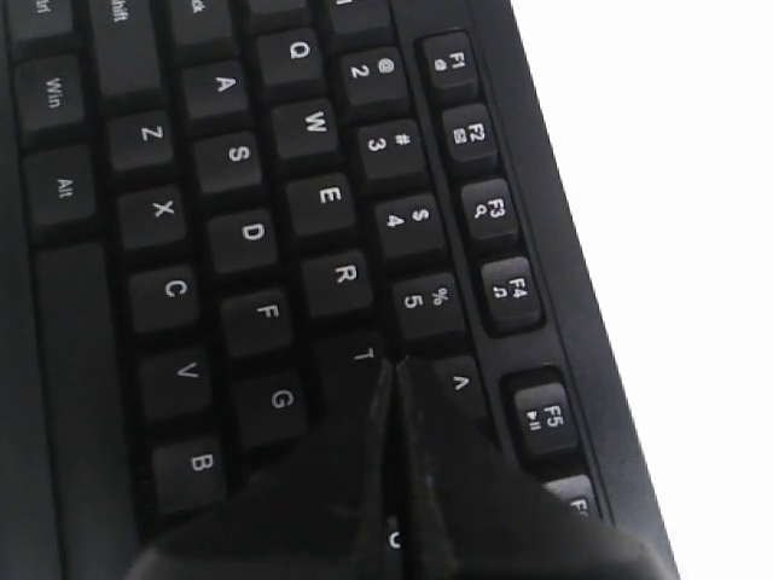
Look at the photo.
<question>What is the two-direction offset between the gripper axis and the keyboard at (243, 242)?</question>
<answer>left: 3.3 cm / up: 3.2 cm</answer>
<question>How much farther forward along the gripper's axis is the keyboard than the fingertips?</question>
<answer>2.7 cm</answer>
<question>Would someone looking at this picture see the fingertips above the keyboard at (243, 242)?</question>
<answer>no</answer>
